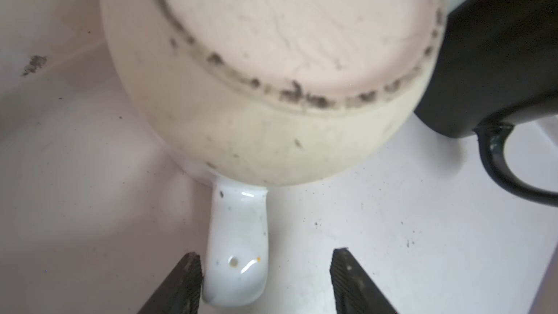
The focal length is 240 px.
**gripper-frame offset to the handle near column 491, row 133?
(1) left 135 mm / up 21 mm / forward 64 mm (2) right 135 mm / down 21 mm / forward 64 mm (3) left 135 mm / down 21 mm / forward 64 mm (4) right 135 mm / up 21 mm / forward 64 mm**
(4)

**For the next grasp on the black mug near column 523, row 64, shift left or shift right?
(1) right (2) left**
(1)

**sideways and vertical correction to aim the gripper at the cream mug near column 274, row 28?
(1) right 2 mm / down 83 mm (2) right 2 mm / up 83 mm**
(2)

**According to the camera on the gripper, do we move up or down to point at the black mug near column 523, row 64?
(1) down (2) up**
(2)

